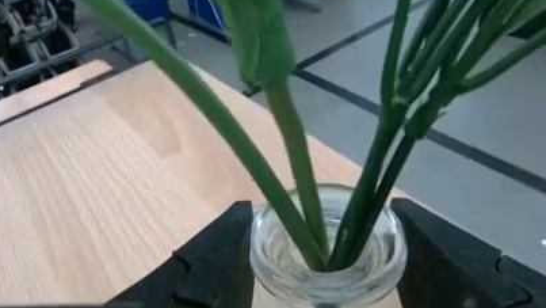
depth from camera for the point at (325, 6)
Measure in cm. Around 230.7 cm.
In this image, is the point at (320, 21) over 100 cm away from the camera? Yes.
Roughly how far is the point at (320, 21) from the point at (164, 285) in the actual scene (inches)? Around 90.0 in.
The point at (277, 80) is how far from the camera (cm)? Around 7.2 cm.
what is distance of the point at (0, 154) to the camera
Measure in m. Around 0.351 m.
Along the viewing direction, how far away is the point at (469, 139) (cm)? Around 143.7 cm.
